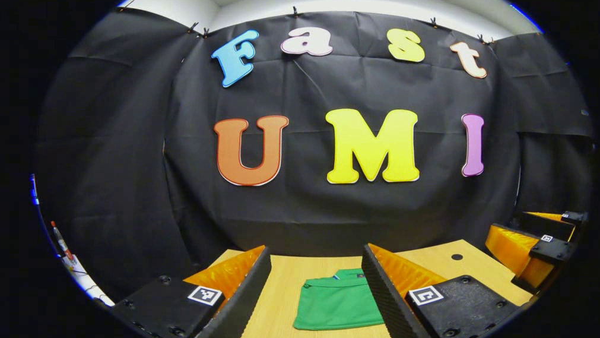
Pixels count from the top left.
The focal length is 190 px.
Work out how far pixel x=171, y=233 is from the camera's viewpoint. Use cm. 65.6 cm
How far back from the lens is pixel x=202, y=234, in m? 0.718 m
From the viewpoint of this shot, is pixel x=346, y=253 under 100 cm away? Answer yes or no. Yes
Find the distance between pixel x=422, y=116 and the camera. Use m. 0.588 m
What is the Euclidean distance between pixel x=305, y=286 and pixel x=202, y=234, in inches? 20.0 in
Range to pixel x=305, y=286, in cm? 50.3 cm
